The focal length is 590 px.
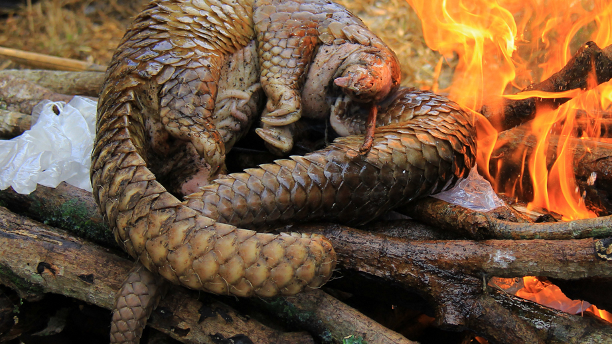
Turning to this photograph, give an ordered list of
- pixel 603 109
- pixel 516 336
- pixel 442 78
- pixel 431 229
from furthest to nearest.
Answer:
pixel 442 78, pixel 603 109, pixel 431 229, pixel 516 336

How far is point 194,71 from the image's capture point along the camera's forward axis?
224 cm

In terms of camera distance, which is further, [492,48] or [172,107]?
[492,48]

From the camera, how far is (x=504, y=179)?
2734 millimetres

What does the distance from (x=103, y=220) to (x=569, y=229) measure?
156 cm

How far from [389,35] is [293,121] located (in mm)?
3302

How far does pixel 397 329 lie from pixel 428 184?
615 millimetres

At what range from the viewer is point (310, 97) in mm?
2529

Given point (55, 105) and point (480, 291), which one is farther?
point (55, 105)

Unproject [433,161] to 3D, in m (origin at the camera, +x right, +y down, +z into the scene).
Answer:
(0.48, -0.04, 2.24)

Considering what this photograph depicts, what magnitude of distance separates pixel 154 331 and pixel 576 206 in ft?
5.87

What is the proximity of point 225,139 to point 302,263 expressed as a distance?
893mm

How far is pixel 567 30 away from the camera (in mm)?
2914

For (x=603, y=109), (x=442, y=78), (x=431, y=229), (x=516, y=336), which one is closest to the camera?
(x=516, y=336)

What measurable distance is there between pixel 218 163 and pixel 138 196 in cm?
43

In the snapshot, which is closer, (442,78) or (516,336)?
(516,336)

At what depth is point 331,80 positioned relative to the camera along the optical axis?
2.47 meters

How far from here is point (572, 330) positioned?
6.41 feet

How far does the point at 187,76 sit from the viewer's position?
87.7 inches

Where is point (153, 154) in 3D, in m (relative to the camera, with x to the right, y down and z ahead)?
(-0.60, -0.07, 2.33)

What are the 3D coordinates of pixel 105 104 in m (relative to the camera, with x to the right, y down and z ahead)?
(-0.77, -0.26, 2.26)

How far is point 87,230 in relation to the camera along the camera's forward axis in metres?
2.30

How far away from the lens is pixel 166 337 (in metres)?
2.08
